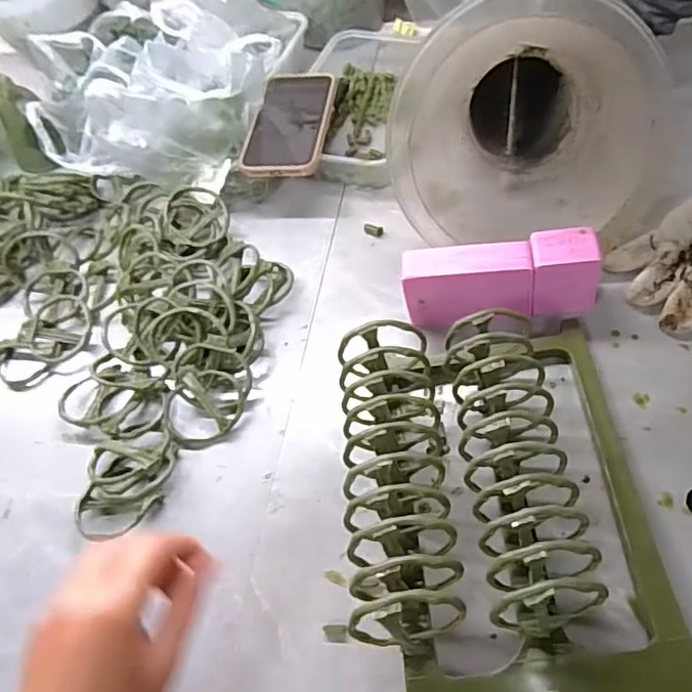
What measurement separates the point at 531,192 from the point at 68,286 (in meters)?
0.475

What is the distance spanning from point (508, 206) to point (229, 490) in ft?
1.235

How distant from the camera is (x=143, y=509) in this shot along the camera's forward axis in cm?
48.1

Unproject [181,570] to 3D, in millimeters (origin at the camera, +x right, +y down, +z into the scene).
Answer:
(-95, 134, 355)

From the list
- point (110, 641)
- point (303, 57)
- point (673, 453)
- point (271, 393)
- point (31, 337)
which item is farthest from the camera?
point (303, 57)

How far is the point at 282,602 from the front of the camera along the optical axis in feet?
1.392

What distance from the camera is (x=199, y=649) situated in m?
0.421

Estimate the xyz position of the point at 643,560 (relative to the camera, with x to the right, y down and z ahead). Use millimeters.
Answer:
(196, 141, 352)

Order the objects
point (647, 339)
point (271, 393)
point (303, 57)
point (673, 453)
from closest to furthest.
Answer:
point (673, 453) → point (647, 339) → point (271, 393) → point (303, 57)

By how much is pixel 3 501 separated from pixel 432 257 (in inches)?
16.27

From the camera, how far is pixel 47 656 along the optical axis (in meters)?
0.309

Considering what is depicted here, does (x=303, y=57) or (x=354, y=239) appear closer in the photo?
(x=354, y=239)

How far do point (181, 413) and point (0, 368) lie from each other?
20.1 cm

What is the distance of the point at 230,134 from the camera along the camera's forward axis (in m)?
0.664

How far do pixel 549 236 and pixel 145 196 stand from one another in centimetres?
44.3

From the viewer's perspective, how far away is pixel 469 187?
0.614 metres

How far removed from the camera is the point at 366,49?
2.491 ft

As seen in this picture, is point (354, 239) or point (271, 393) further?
point (354, 239)

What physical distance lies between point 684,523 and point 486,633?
0.161m

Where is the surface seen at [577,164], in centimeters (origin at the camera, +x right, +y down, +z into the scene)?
(21.4, -16.6, 53.0)

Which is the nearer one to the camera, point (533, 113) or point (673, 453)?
point (673, 453)

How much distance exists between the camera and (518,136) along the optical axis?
0.638 metres

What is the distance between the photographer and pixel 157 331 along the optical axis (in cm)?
56.0
